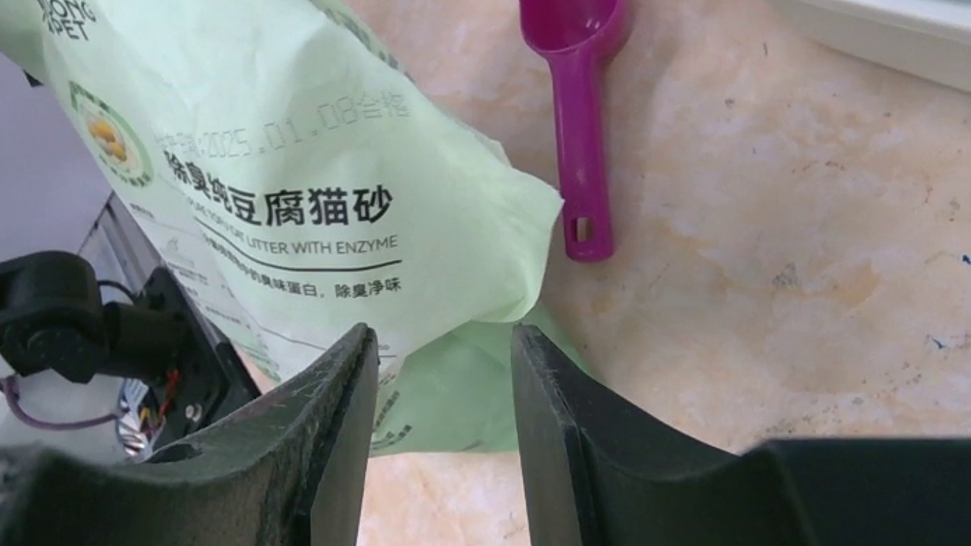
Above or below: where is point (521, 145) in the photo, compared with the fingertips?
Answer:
above
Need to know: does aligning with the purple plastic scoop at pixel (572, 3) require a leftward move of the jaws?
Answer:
nope
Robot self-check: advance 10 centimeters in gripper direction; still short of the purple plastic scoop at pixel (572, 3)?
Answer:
yep
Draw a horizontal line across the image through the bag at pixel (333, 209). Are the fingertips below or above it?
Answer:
below
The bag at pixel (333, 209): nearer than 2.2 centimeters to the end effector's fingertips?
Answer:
nope
